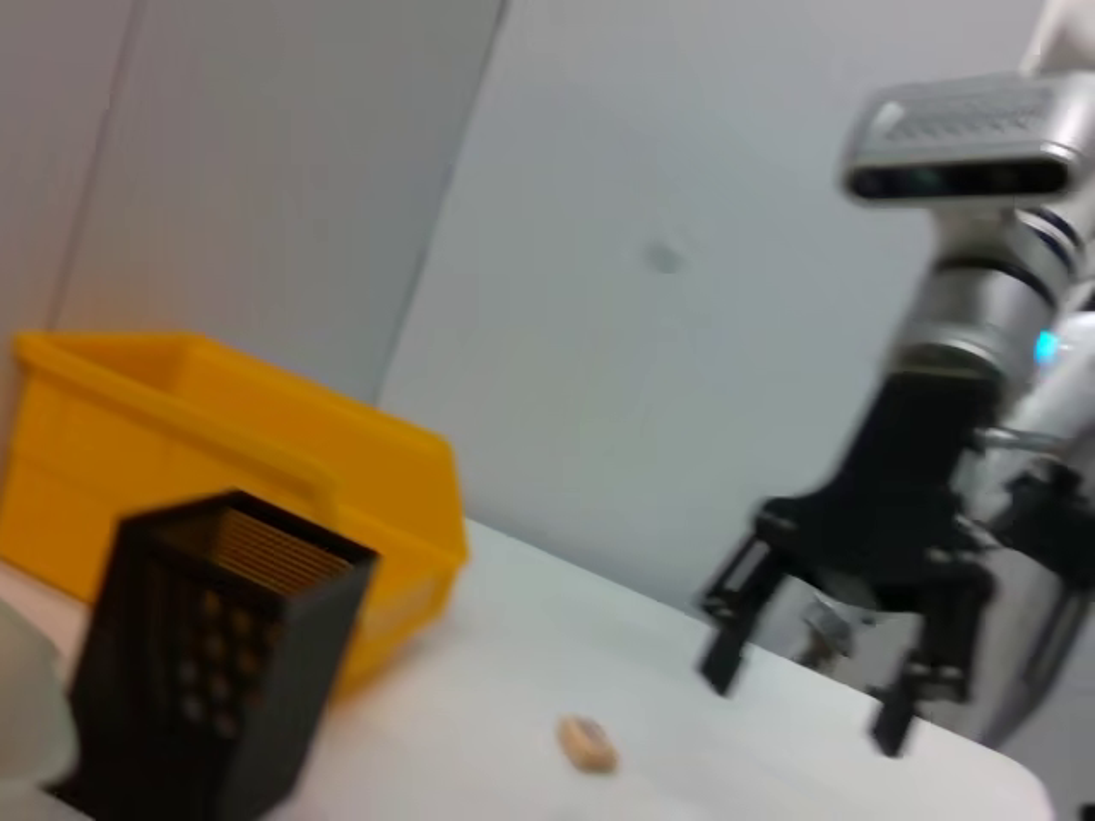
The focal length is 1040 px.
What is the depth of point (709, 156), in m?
0.842
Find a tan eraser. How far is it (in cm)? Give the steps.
Location: (584, 739)
Edge pixels: (569, 716), (602, 772)
Size in pixels = sqrt((602 - 569)^2 + (772 - 716)^2) = 65 px
Physical size ≈ 3.3 cm
Depth = focal length * physical size / size in pixels = 1040 * 3.3 / 65 = 52.8 cm
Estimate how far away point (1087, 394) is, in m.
1.805
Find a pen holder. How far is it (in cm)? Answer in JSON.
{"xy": [230, 599], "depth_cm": 35.1}
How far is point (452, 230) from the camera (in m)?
0.899
